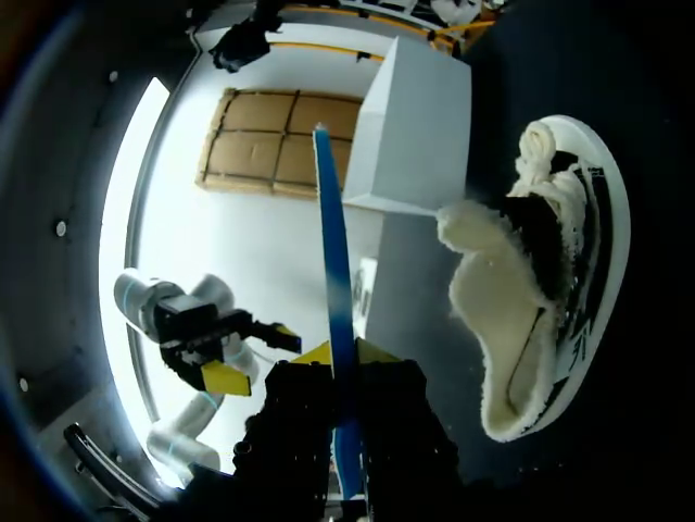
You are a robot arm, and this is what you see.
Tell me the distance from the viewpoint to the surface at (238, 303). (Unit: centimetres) The surface at (238, 303) sits about 148.3 cm away.
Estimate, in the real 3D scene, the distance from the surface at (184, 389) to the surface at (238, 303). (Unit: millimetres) roughly 1025 mm
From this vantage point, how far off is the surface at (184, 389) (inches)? Around 53.3 in.
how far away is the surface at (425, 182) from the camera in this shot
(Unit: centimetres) Its depth is about 29.4 cm.
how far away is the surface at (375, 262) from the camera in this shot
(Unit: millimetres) Estimated at 1246 mm.
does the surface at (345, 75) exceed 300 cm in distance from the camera No.
